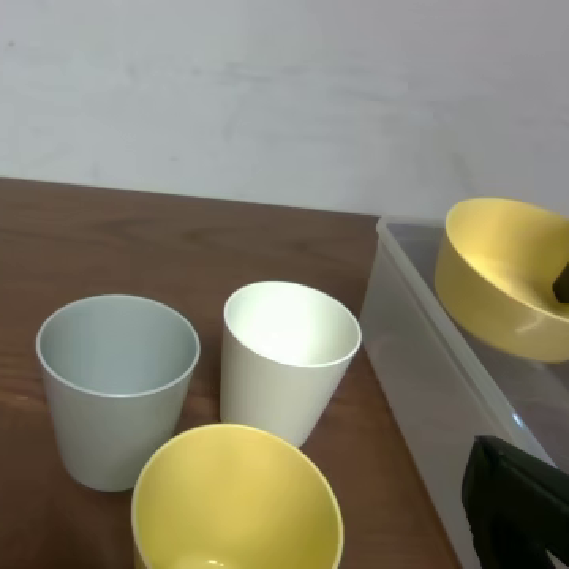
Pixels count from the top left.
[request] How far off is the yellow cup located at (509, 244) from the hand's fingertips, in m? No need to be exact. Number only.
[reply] 0.34
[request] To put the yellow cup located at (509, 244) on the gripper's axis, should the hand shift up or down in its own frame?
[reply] down
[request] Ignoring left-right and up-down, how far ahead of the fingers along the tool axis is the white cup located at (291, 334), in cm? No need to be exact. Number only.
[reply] 21
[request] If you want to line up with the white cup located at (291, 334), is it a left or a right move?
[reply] right
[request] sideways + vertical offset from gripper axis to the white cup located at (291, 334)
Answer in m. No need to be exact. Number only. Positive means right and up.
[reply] (0.05, -0.10)
